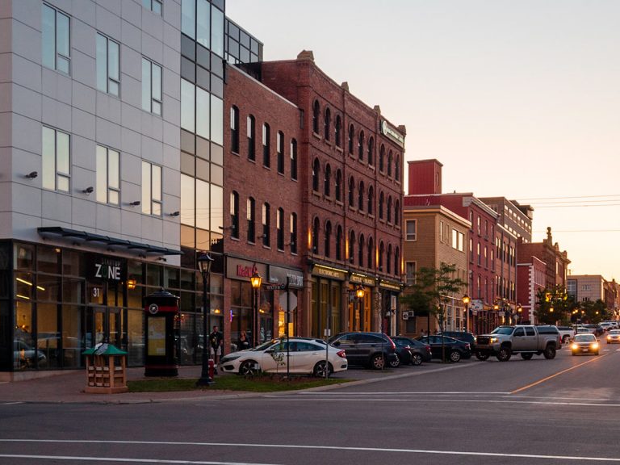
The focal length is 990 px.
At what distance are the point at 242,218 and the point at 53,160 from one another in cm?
1580

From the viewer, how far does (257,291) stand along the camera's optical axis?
4472 centimetres

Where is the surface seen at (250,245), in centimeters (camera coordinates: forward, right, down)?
(5013, -300, 67)

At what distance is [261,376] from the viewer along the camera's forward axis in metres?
34.2

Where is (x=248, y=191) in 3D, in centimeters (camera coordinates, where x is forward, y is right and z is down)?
(5010, -312, -206)

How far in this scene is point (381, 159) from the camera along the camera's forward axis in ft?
244

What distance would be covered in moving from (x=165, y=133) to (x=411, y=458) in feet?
100

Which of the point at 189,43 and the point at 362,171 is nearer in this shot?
the point at 189,43

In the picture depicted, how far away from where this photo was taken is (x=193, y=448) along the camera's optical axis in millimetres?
14594

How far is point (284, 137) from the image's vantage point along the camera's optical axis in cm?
5500

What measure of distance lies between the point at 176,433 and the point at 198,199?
1122 inches

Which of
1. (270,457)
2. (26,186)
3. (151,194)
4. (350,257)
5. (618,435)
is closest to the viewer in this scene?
(270,457)

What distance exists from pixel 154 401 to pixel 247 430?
9.12m

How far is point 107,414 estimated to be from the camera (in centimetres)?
2145

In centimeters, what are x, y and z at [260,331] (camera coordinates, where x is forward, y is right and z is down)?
(5083, -255, 508)

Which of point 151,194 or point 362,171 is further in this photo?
point 362,171

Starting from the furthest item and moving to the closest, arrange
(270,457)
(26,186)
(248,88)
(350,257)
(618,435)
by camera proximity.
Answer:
(350,257) → (248,88) → (26,186) → (618,435) → (270,457)

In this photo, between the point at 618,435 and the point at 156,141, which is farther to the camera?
the point at 156,141

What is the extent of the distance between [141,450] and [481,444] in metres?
5.12

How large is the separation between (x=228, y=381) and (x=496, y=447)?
61.2 ft

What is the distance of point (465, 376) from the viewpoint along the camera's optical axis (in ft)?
126

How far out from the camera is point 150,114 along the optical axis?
1621 inches

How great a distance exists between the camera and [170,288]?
140ft
